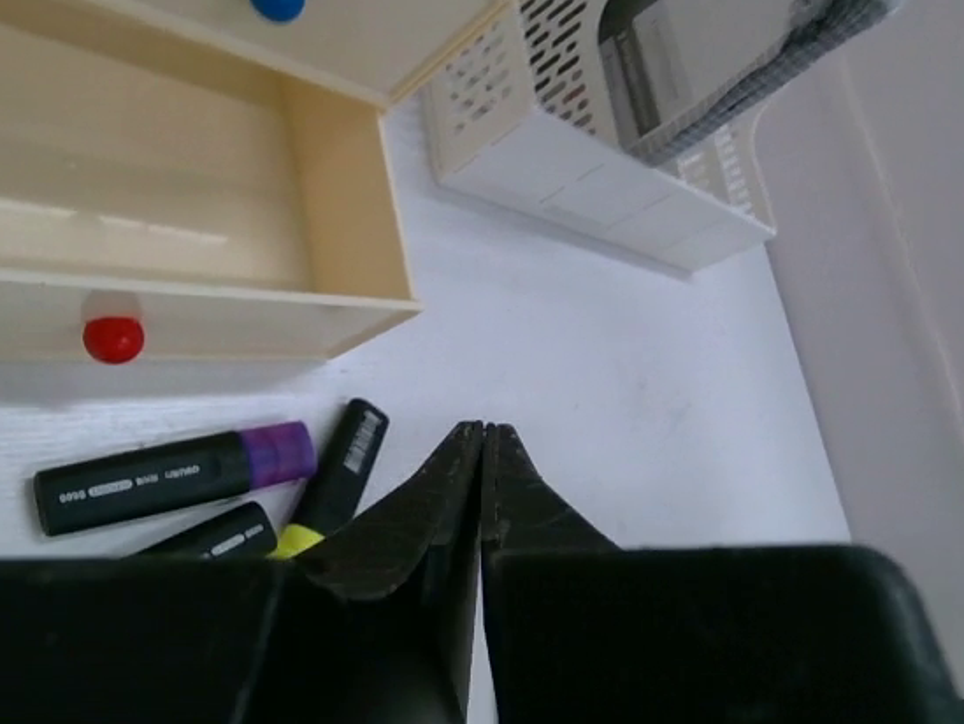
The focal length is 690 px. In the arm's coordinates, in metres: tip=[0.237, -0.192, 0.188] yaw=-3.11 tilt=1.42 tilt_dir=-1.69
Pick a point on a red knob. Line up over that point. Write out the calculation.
Red knob: pixel (113, 338)
Going straight down, the gripper lands at: (179, 550)
Offset right in the image ≈ -0.048 m
Offset up in the image ≈ 0.060 m
Image right, in the arm's axes = (cos(yaw), sin(yaw)) = (cos(-3.11), sin(-3.11)) = (-1.000, -0.032)
Image up, in the arm's axes = (-sin(yaw), cos(yaw)) = (0.032, -1.000)
Move = offset right · image right + offset up · image up = -0.048 · (-1.000, -0.032) + 0.060 · (0.032, -1.000) = (0.050, -0.058) m
Target = tip + move = (0.237, -0.192) + (0.050, -0.058) = (0.287, -0.250) m
Distance to move = √(0.050² + (-0.058)²) = 0.077 m
Lined up to begin with (within 0.02 m)? 0.077 ≥ 0.02, so no
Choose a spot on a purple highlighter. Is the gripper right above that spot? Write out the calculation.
Purple highlighter: pixel (122, 487)
Going straight down, the gripper lands at: (179, 550)
Offset right in the image ≈ -0.026 m
Offset up in the image ≈ 0.018 m
Image right, in the arm's axes = (cos(yaw), sin(yaw)) = (cos(-3.11), sin(-3.11)) = (-1.000, -0.032)
Image up, in the arm's axes = (-sin(yaw), cos(yaw)) = (0.032, -1.000)
Move = offset right · image right + offset up · image up = -0.026 · (-1.000, -0.032) + 0.018 · (0.032, -1.000) = (0.027, -0.017) m
Target = tip + move = (0.237, -0.192) + (0.027, -0.017) = (0.264, -0.209) m
Distance to move = √(0.027² + (-0.017)²) = 0.032 m
Lined up (within 0.02 m)? 0.032 ≥ 0.02, so no
